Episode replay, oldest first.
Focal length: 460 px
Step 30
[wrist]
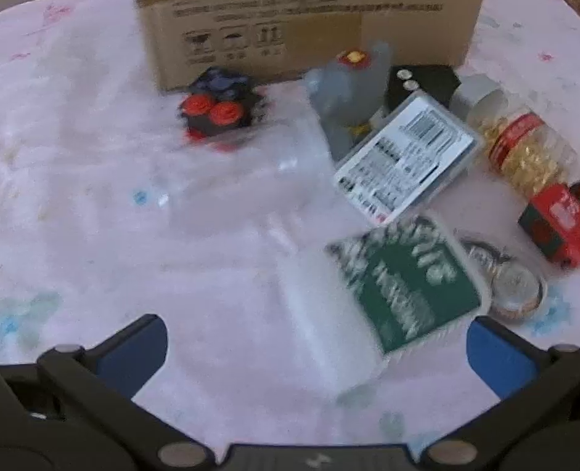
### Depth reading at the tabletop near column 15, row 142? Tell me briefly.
The camera is 29.7 centimeters from the tabletop near column 15, row 142.

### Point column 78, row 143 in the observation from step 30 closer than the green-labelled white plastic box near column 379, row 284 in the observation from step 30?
Nope

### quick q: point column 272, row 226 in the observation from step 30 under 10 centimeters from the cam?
Nope

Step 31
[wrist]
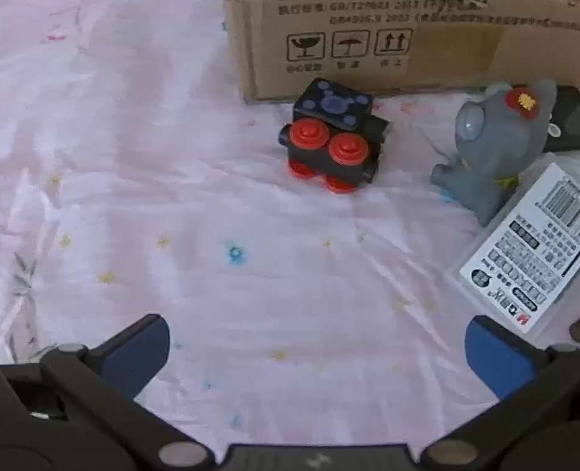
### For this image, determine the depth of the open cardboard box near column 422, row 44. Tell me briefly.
About 23.1 centimeters.

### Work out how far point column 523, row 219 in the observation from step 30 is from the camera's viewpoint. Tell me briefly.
The camera is 25.5 centimeters from point column 523, row 219 in the observation from step 30.

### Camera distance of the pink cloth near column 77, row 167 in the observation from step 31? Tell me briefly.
I'd say 24.4 centimeters.

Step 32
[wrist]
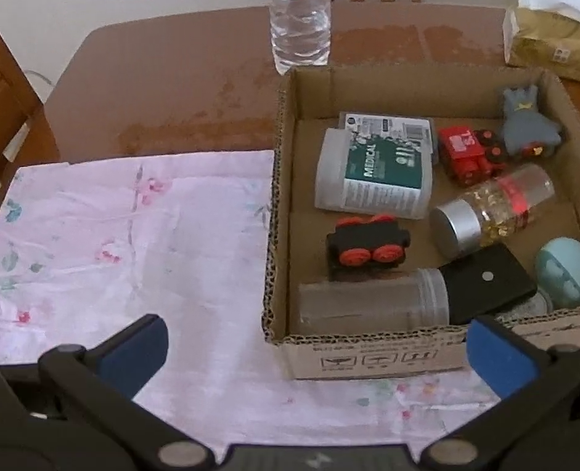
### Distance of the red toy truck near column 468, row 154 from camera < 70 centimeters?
Yep

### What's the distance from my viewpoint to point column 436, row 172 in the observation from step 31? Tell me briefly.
Roughly 23.6 centimeters from the viewpoint.

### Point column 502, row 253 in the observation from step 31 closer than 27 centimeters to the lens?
Yep

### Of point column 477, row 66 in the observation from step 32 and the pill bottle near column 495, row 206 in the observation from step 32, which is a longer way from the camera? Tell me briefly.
Point column 477, row 66 in the observation from step 32 is the more distant one.

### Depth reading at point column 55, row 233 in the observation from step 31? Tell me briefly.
That's 22.5 centimeters.

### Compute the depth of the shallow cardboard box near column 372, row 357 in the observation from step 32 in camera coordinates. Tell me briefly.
The depth is 25.9 centimeters.

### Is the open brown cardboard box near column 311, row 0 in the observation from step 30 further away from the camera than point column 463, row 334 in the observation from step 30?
Yep

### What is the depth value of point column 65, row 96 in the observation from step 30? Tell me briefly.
32.4 centimeters.

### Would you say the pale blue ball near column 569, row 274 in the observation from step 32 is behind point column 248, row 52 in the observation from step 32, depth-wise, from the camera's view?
Nope

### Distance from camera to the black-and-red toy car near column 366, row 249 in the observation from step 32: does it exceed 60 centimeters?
Nope

